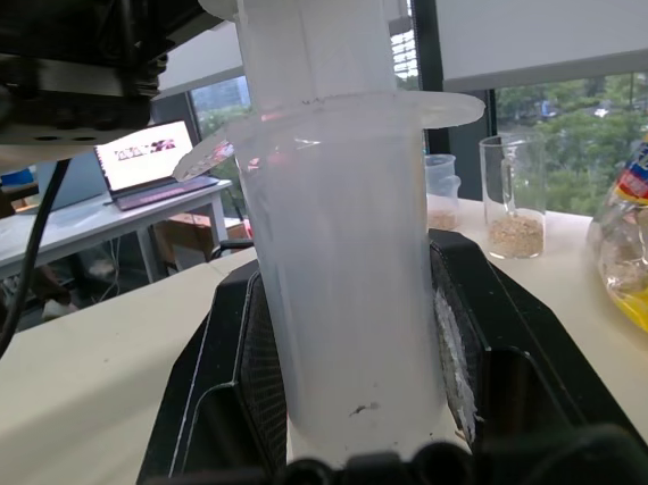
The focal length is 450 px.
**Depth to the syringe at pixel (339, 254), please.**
approx. 2.9 in

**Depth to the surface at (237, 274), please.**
approx. 3.4 in

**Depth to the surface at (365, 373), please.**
approx. 3.1 in

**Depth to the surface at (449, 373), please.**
approx. 3.2 in

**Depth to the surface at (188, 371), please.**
approx. 2.5 in

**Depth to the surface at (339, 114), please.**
approx. 2.7 in

